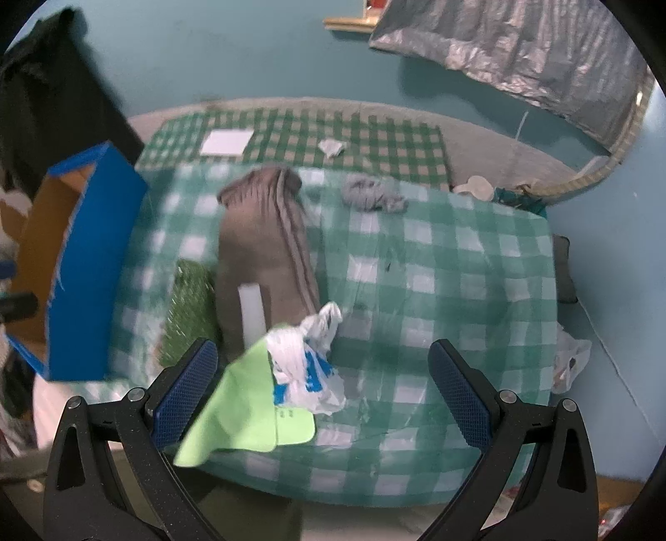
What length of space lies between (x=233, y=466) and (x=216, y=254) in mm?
247

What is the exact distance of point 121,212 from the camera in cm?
27.0

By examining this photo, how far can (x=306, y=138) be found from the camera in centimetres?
74.8

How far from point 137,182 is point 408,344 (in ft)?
1.377

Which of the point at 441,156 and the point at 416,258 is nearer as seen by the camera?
the point at 416,258

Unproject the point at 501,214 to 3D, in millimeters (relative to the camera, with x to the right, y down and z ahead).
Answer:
(244, -76, 282)

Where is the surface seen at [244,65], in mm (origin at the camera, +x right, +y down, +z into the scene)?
(-258, -676, 620)

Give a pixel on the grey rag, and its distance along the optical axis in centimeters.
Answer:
(372, 194), 26.6 centimeters

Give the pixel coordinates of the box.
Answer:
(95, 266)

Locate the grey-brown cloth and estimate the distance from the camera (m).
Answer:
[266, 237], 0.224 m

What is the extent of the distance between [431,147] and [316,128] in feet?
1.250

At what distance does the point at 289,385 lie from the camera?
20.5cm

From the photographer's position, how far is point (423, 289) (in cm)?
26.2

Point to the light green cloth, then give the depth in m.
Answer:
(249, 407), 0.224 m

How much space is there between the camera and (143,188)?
12.24 inches

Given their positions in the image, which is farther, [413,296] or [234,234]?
[413,296]

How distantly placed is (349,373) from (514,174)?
3.668ft

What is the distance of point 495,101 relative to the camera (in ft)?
1.830

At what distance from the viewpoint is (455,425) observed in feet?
0.693

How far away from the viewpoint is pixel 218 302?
0.747 ft

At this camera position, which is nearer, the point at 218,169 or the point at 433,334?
the point at 433,334
